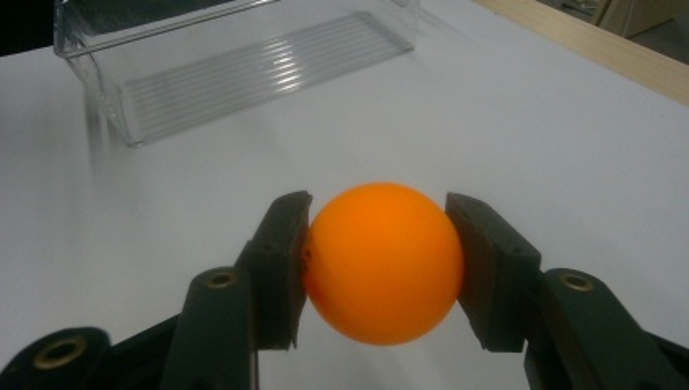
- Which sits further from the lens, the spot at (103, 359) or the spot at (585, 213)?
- The spot at (585, 213) is deeper.
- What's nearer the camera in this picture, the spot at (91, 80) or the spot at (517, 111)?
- I'd say the spot at (91, 80).
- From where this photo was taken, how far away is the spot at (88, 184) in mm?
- Approximately 236 millimetres.
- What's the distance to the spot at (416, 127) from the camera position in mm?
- Estimated at 254 millimetres.
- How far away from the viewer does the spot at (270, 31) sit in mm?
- Maybe 348 millimetres.
